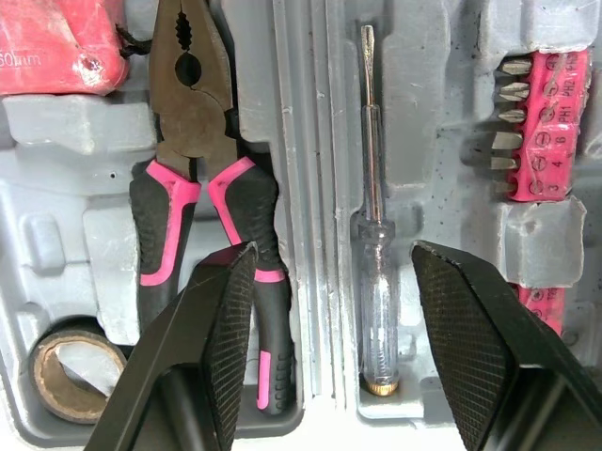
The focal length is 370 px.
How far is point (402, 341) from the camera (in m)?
0.15
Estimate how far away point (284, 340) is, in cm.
13.8
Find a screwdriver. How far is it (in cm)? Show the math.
Pixel: (379, 301)
Edge pixels: (374, 34), (381, 395)
Size in the image = √((381 − 374)² + (395 − 34)²) = 361 px
Actual size ≈ 13.1 cm
Depth = focal length × actual size / size in the image = 370 × 13.1 / 361 = 13.4 cm
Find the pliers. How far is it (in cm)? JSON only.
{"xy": [189, 66], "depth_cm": 11.5}
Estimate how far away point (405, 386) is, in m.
0.15
